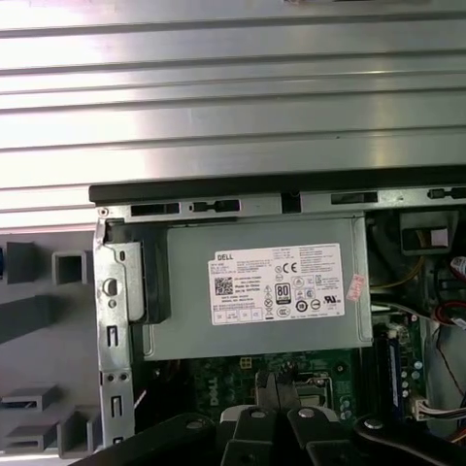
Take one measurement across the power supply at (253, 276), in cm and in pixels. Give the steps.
True size ≈ 7.6 cm
Endpoints: (250, 222), (258, 352)
Size in the image = sqrt((258 - 250)^2 + (352 - 222)^2) = 130 px
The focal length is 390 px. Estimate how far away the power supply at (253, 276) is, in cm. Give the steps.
Distance from the camera = focal length * true size / size in the image = 390 * 7.6 / 130 = 22.8 cm
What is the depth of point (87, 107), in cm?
38.1
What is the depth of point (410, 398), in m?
0.35
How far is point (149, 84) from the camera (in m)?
0.38
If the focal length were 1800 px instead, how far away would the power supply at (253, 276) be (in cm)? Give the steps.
Distance from the camera = focal length * true size / size in the image = 1800 * 7.6 / 130 = 105.2 cm
